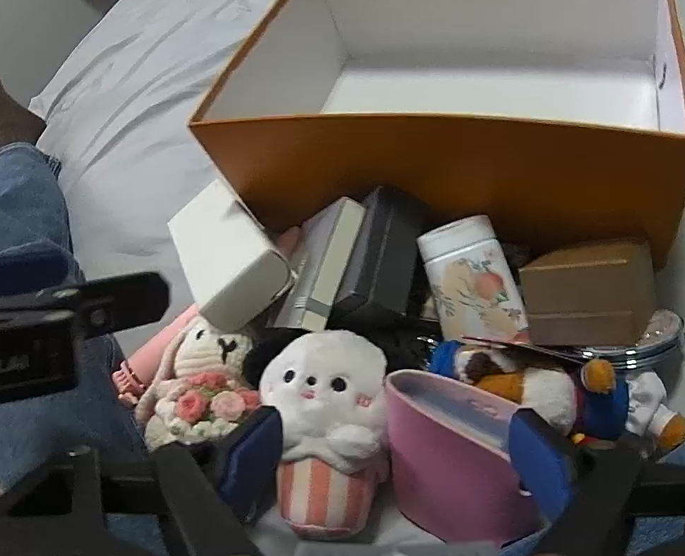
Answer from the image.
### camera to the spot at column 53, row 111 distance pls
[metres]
Its depth is about 0.702 m.

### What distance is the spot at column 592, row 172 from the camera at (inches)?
It's roughly 9.3 in from the lens.

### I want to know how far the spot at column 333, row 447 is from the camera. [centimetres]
Around 24.4 cm.

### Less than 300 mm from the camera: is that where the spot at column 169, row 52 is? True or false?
false

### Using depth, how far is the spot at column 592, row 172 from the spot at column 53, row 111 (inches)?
Just about 30.6 in.

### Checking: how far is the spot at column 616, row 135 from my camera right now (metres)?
Looks like 0.208 m.

